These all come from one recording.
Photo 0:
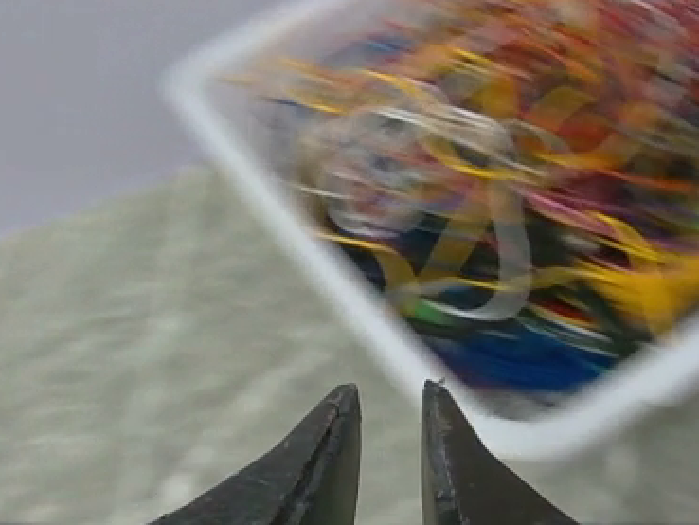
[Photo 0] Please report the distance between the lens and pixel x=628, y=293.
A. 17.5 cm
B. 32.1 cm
B
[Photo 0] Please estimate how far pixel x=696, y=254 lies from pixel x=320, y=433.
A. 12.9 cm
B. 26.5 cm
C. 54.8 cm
B
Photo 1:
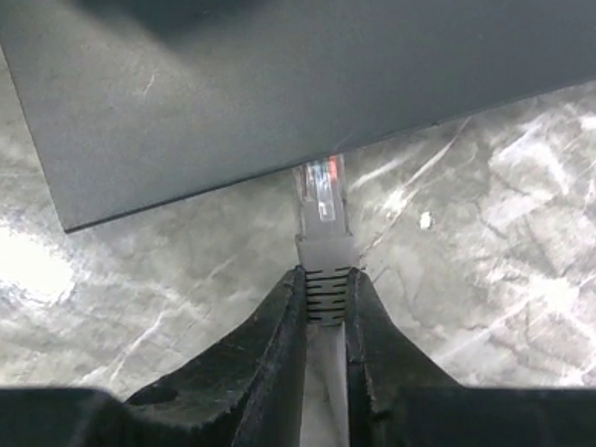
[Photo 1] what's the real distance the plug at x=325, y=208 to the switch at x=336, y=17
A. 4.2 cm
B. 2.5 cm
A
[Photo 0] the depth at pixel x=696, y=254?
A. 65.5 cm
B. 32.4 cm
B
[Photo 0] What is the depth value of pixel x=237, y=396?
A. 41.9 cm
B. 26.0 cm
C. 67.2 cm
A
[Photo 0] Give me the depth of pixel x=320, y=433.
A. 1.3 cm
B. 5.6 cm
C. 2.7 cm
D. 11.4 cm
D
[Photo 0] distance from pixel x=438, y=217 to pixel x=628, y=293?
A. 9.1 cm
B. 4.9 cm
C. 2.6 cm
A
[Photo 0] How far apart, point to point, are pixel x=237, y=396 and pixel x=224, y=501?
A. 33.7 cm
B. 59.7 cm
A
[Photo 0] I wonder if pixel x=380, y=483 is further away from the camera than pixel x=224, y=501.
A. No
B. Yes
B
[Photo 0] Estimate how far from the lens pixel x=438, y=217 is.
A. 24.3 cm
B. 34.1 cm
B
